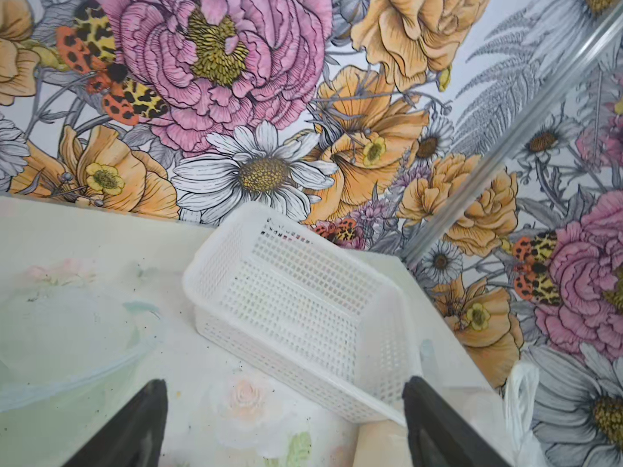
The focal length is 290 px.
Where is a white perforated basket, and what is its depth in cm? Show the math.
Pixel: (293, 304)
Endpoints: (277, 378), (349, 254)
Apparent size = sqrt((349 - 277)^2 + (378 - 254)^2) = 143 px
Actual size ≈ 24.9 cm
Depth = focal length * actual size / apparent size = 290 * 24.9 / 143 = 50.5 cm
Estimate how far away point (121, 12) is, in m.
0.387
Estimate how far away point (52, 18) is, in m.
0.371
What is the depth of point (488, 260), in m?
0.748
